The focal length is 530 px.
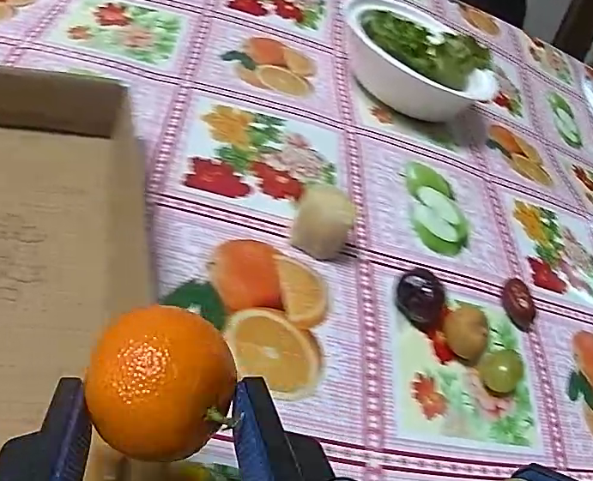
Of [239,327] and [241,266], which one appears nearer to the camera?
[239,327]

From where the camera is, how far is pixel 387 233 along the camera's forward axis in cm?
32.1

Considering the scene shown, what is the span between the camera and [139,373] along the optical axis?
0.330 ft

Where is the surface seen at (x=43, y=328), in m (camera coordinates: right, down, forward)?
(-0.100, 0.036, 0.192)

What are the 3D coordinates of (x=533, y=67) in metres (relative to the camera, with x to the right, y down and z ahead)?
(0.309, -0.211, 0.595)

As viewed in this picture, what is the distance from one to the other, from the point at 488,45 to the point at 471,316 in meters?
0.427

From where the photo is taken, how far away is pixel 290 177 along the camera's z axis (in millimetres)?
324

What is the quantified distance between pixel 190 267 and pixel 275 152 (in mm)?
116

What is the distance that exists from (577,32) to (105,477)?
1876 mm

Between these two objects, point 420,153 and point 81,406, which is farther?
point 420,153

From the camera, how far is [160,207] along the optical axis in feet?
0.885

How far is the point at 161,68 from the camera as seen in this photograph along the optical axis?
0.361m

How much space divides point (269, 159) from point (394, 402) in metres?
0.166

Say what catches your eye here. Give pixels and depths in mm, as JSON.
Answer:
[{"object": "orange", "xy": [161, 381], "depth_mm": 101}]

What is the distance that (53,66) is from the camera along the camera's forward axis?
1.049ft

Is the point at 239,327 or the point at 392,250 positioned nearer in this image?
the point at 239,327

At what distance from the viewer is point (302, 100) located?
0.391 metres

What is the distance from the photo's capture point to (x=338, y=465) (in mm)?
206
